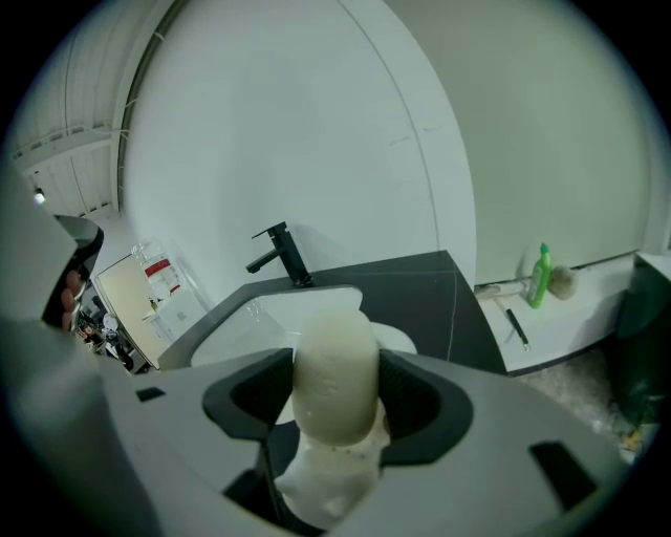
Determine whether the spot at 458,227 is positioned at a distance of less than 8.6 inches from the camera.
A) Yes B) No
Answer:
B) No
Could you check which is nearer to the camera, the spot at 352,236 or the spot at 397,389?
A) the spot at 397,389 B) the spot at 352,236
Answer:
A) the spot at 397,389
Give me the range from the camera to the spot at 316,301.
A) 15 inches B) 7 inches
Answer:
A) 15 inches
farther from camera: the spot at 429,162 or the spot at 314,212?
A) the spot at 314,212 B) the spot at 429,162
Answer:
A) the spot at 314,212
